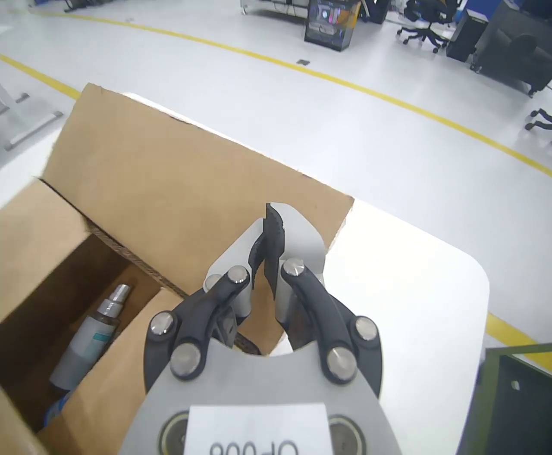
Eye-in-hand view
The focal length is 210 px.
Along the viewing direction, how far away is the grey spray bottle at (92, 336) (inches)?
About 9.7 in.
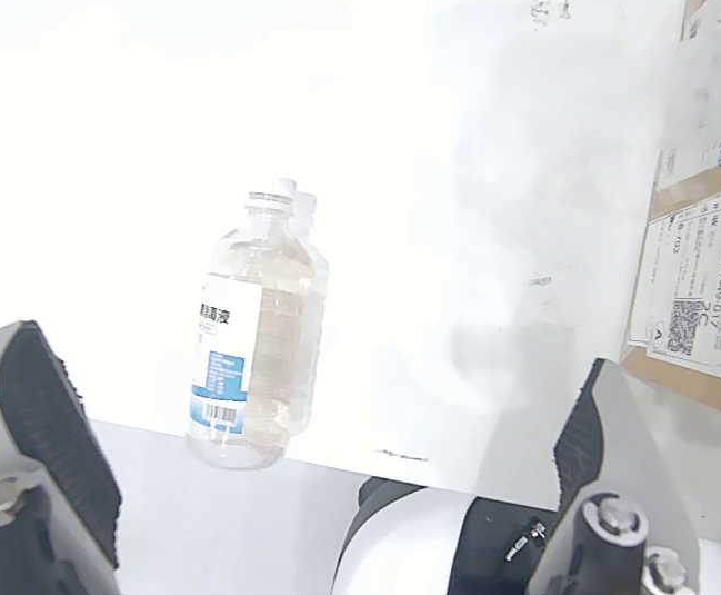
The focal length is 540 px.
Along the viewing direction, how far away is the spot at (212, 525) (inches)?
About 38.6 in.
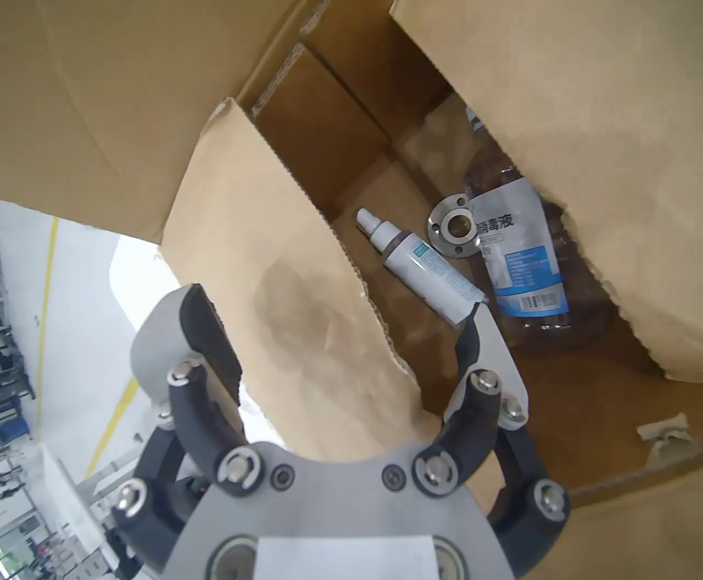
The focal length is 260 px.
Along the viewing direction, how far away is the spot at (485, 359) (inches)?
About 3.4 in.
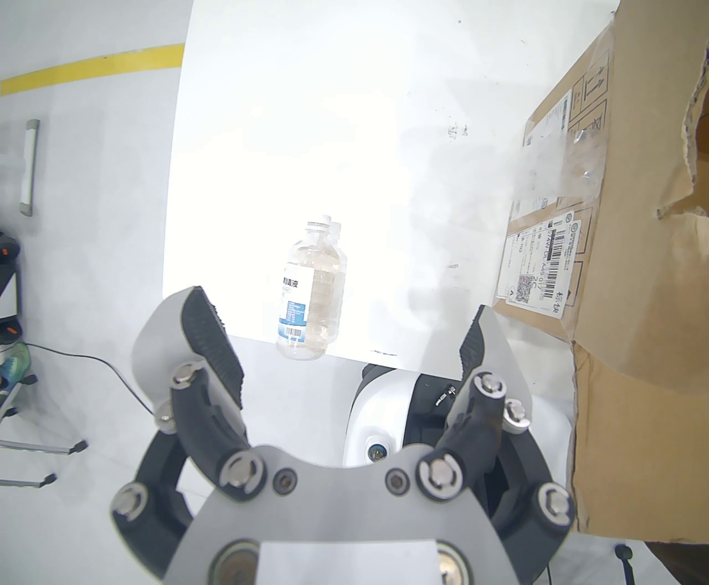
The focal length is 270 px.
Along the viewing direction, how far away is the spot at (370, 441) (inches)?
About 25.6 in.
